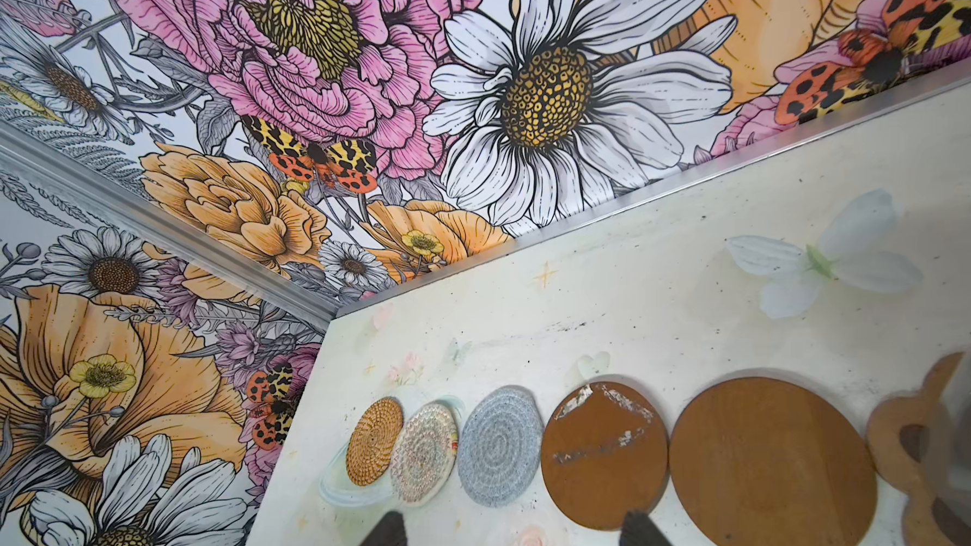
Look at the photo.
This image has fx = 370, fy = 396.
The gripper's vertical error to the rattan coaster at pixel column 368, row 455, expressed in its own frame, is 27.8cm down.
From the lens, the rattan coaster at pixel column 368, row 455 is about 48.5cm away.
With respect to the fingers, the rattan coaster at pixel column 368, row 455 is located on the left.
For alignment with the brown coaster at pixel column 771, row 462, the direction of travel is right.
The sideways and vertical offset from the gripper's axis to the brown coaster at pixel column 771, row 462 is 16.7cm right and 9.1cm down.
